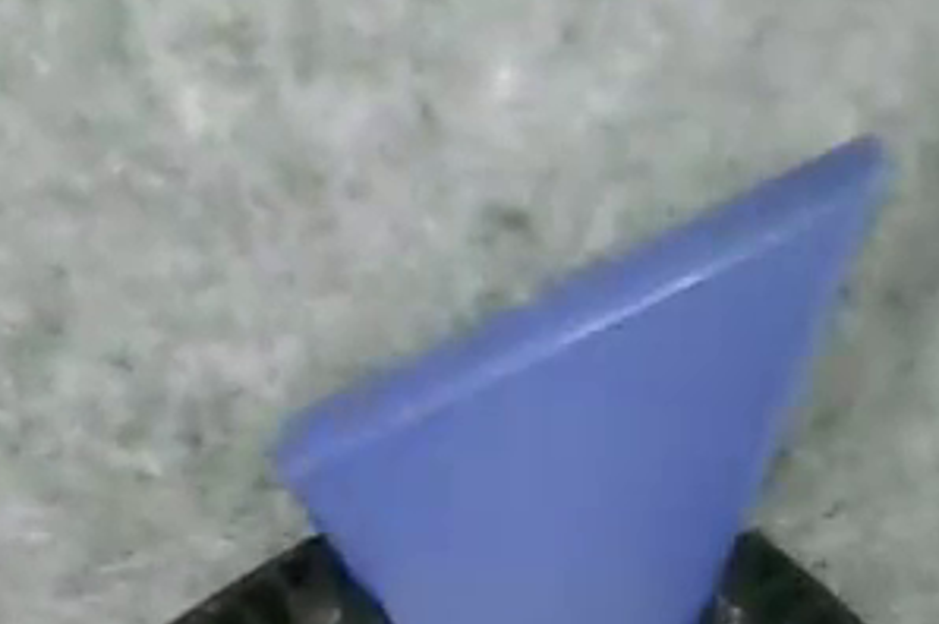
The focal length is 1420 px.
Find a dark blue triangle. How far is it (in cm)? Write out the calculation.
Pixel: (571, 468)
Edges: (405, 365), (745, 516)
Apparent size = sqrt((745 - 405)^2 + (516 - 365)^2) = 372 px
Physical size ≈ 3.1 cm
Depth = focal length * physical size / apparent size = 1420 * 3.1 / 372 = 11.8 cm
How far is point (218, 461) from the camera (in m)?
0.116
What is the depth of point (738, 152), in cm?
10.5
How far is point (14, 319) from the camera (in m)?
0.111
